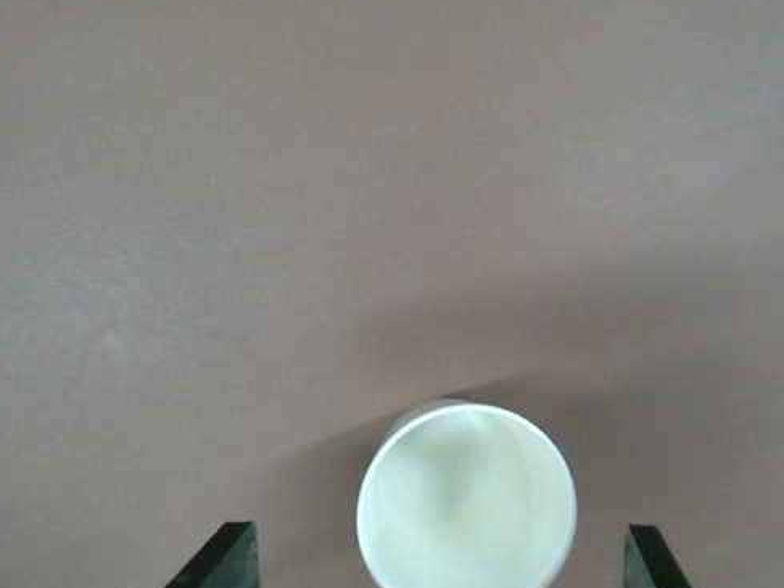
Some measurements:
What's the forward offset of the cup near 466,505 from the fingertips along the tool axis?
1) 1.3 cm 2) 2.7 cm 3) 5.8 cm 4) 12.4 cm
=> 4)
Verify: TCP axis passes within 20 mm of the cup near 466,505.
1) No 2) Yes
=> 1)
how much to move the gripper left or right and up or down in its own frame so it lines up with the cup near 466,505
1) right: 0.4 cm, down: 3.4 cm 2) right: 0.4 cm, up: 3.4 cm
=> 1)
